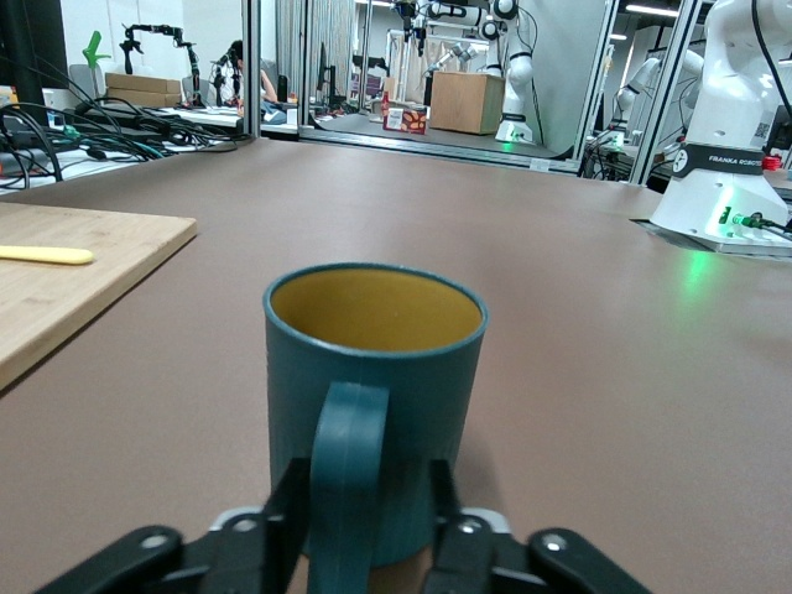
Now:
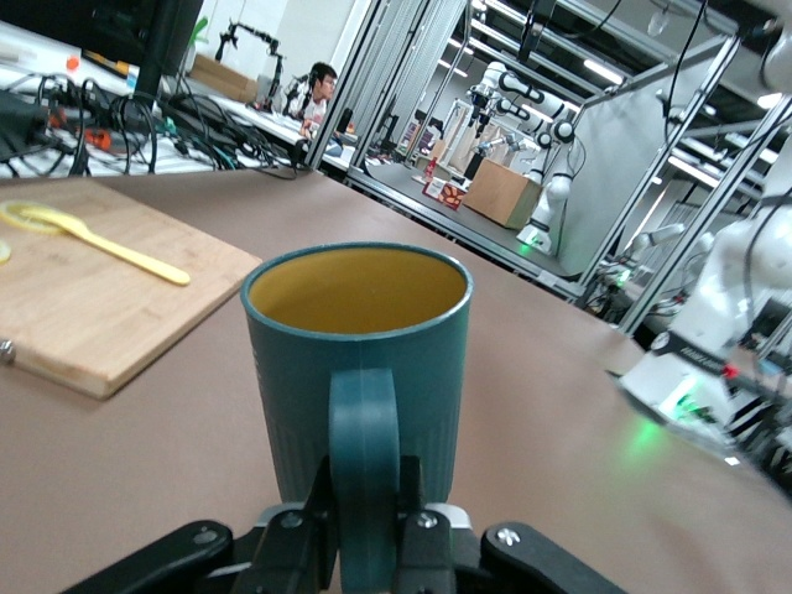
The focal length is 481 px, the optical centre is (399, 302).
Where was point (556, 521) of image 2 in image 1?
[628, 375]
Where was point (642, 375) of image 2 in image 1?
[672, 206]
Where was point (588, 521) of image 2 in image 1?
[667, 363]
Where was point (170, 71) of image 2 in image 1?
[54, 78]
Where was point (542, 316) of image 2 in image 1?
[544, 193]
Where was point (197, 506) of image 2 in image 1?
[113, 505]
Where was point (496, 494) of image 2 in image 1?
[543, 368]
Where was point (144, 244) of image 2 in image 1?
[34, 238]
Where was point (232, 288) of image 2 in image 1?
[156, 253]
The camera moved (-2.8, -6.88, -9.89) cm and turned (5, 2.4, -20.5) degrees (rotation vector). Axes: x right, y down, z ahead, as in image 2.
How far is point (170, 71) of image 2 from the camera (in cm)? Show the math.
In image 1: (54, 78)
Lens distortion: small
Without the rotation = (54, 78) rotated by (-5, -2.4, 20.5) degrees = (132, 15)
Shift in y = 15 - 71 = -56 px
Pixels from centre = 15 - 302 = -287 px
Depth = (focal length · move down - pixels from centre · move ahead) / shift = (481 · (-6.88) - (-287) · (-9.89)) / (-56) = (-3309.28 - 2838.43) / (-56) = -6147.71 / (-56) = 109.8 cm
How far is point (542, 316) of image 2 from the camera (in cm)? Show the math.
In image 1: (544, 193)
Lens distortion: small
Without the rotation = (544, 193) rotated by (-5, -2.4, 20.5) degrees = (542, 289)
Shift in y = 289 - 316 = -27 px
Pixels from centre = 289 - 302 = -13 px
Depth = (focal length · move down - pixels from centre · move ahead) / shift = (481 · (-6.88) - (-13) · (-9.89)) / (-27) = (-3309.28 - 128.57) / (-27) = -3437.85 / (-27) = 127.3 cm
